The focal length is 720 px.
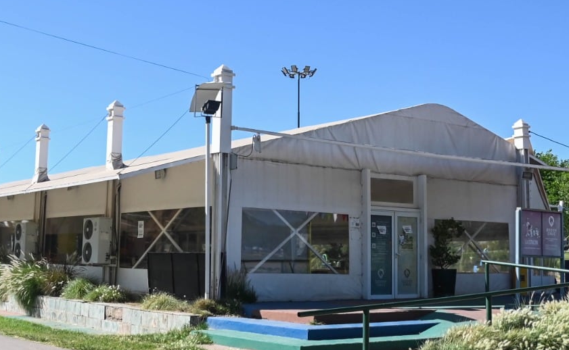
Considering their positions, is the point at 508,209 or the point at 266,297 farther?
the point at 508,209

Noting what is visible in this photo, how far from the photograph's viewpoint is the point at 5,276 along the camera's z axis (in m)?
18.3

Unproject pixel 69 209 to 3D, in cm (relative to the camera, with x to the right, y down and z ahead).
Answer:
(-611, 99, 2015)

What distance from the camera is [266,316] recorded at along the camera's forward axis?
43.1 ft

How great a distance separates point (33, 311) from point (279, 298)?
6.38m

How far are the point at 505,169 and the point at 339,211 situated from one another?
5763 millimetres

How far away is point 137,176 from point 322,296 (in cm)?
528

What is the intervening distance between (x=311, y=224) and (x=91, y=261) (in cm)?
584

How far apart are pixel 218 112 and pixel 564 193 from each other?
36.6 meters

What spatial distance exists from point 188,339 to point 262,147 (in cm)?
472

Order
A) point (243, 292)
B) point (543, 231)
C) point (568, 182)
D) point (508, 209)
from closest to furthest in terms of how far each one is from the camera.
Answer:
point (243, 292)
point (543, 231)
point (508, 209)
point (568, 182)

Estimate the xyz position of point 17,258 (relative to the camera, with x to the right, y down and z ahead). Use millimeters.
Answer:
(-7561, 2366, 20009)

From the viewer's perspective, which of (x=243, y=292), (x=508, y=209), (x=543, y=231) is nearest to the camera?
(x=243, y=292)

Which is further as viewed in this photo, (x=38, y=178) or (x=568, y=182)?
(x=568, y=182)

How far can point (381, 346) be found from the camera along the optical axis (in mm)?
10882

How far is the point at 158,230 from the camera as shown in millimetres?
16708

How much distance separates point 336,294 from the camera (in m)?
16.2

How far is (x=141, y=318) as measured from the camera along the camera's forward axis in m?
13.5

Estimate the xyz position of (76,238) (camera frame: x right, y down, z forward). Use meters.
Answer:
(-5.82, 1.79, 19.84)

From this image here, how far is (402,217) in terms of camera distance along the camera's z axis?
1771 centimetres

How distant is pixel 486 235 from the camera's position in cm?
1946

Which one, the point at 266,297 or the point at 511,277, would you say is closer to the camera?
the point at 266,297

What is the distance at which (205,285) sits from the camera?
547 inches
